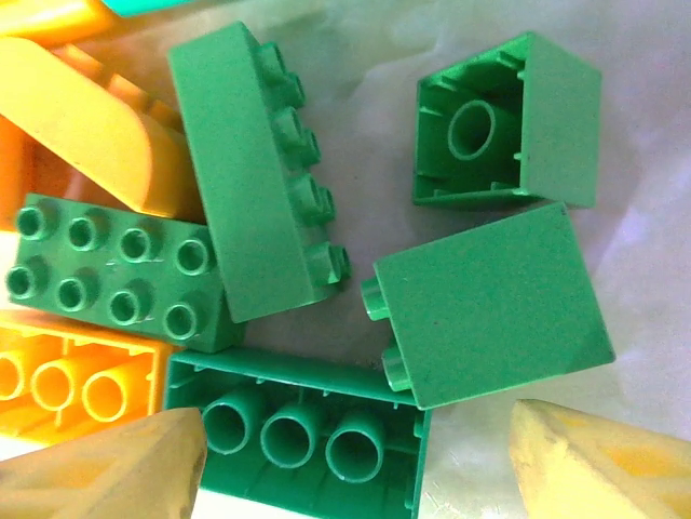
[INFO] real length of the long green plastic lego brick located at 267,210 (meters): 0.062
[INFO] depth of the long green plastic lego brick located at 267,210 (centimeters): 8.9
